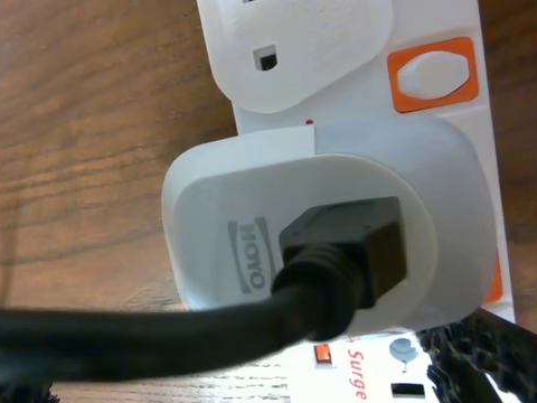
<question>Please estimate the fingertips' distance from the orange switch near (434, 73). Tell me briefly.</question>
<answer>Straight-line range from the fingertips to the orange switch near (434, 73): 85 millimetres.</answer>
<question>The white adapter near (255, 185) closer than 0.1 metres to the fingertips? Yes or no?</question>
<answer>yes</answer>
